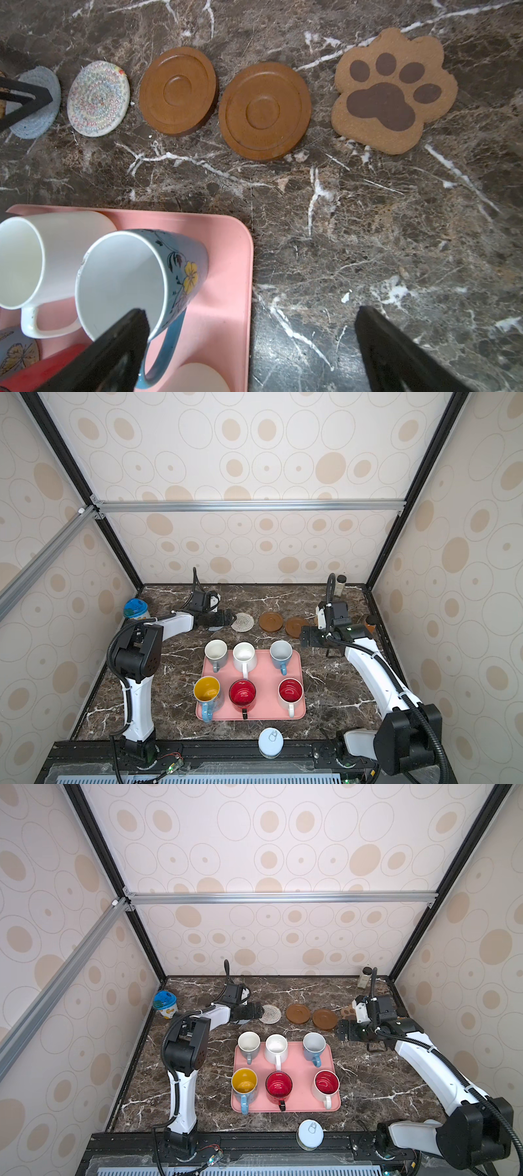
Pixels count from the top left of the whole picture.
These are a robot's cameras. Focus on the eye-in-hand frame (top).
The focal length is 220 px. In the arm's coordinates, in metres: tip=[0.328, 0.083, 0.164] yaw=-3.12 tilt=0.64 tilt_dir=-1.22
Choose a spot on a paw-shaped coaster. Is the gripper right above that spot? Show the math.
Paw-shaped coaster: at (394, 95)
Going straight down, the gripper lands at: (281, 262)
Error right in the image ≈ 0.120 m
Error up in the image ≈ 0.163 m
Image right, in the arm's axes = (cos(yaw), sin(yaw)) = (cos(-3.12), sin(-3.12)) = (-1.000, -0.022)
Image up, in the arm's axes = (-sin(yaw), cos(yaw)) = (0.022, -1.000)
Move = error right × image right + error up × image up = 0.120 × (-1.000, -0.022) + 0.163 × (0.022, -1.000) = (-0.116, -0.166) m
New position = tip + move = (0.328, 0.083) + (-0.116, -0.166) = (0.212, -0.083) m
Length of the move = √((-0.116)² + (-0.166)²) = 0.203 m
Lined up (within 0.02 m)? 0.203 ≥ 0.02, so no
